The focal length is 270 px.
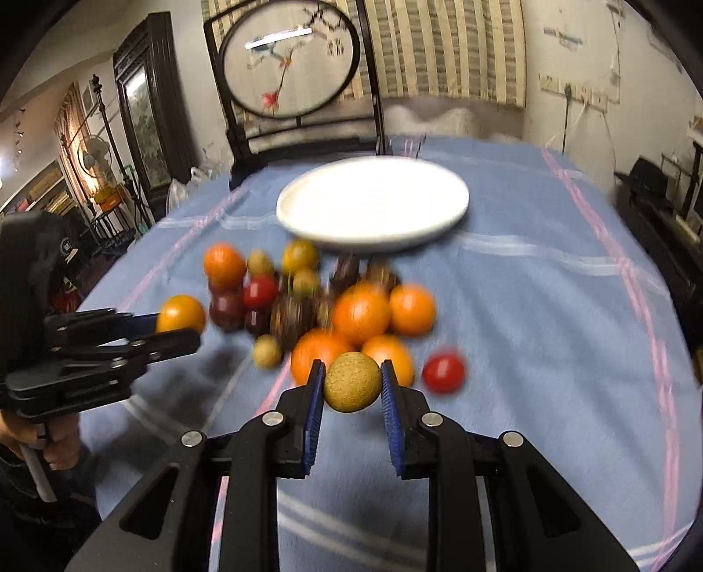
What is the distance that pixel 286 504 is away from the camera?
12.9cm

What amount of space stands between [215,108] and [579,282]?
68.55 inches

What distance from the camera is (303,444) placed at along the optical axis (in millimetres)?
70

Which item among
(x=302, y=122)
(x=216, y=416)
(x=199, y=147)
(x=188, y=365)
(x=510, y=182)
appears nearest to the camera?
(x=216, y=416)

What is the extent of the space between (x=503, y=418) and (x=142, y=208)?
2.495 meters

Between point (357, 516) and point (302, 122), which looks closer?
point (357, 516)

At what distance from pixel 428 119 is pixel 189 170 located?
1368 millimetres

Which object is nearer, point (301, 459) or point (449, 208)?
point (301, 459)

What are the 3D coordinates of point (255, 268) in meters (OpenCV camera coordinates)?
(-0.090, -0.029, 0.239)

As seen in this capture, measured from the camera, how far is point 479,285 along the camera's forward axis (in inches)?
9.39

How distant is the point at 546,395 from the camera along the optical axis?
0.493 ft

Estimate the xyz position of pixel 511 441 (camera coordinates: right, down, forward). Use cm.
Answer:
(4.6, 4.1, 6.1)

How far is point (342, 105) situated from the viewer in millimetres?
892

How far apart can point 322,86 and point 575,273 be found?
1067mm

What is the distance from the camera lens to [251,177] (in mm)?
574

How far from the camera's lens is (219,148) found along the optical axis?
1.335 m

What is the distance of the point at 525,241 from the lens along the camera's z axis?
273 mm

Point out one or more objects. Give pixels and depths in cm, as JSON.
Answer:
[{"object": "single red fruit", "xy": [444, 373], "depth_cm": 16.3}, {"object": "small tan round fruit", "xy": [352, 381], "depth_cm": 10.7}]
